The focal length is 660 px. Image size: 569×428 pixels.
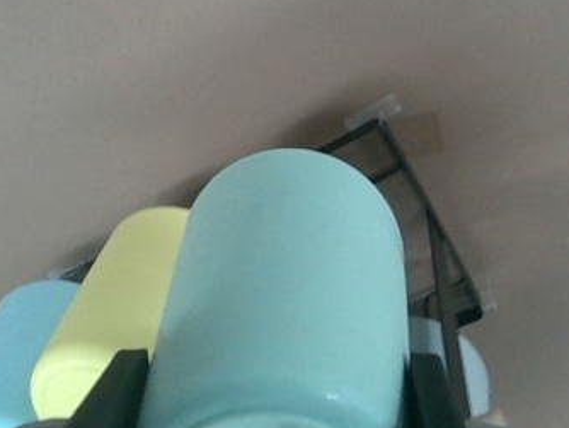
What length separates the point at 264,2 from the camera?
33.5cm

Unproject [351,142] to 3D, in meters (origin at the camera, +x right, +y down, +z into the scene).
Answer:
(0.037, -0.040, 0.359)

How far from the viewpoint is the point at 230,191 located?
0.609 feet

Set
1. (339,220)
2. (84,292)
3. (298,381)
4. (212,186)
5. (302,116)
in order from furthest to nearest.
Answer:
(302,116)
(84,292)
(212,186)
(339,220)
(298,381)

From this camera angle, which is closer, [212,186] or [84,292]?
[212,186]

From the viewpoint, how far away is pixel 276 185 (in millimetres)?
181

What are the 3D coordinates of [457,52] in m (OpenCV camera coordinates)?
(0.090, -0.084, 0.332)

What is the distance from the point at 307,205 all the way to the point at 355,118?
0.191 metres

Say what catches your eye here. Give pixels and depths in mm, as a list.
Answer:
- mint cup (288, 278): 149 mm

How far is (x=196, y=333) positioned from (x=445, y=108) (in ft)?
0.798

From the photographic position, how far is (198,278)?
0.518 feet

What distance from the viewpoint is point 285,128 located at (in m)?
0.363

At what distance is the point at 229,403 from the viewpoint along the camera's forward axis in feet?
0.412

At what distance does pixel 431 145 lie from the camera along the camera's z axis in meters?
0.356

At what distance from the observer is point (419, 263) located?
38.2 centimetres

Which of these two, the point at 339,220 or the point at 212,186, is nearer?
the point at 339,220

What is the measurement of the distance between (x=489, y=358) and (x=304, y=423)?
31.3 cm
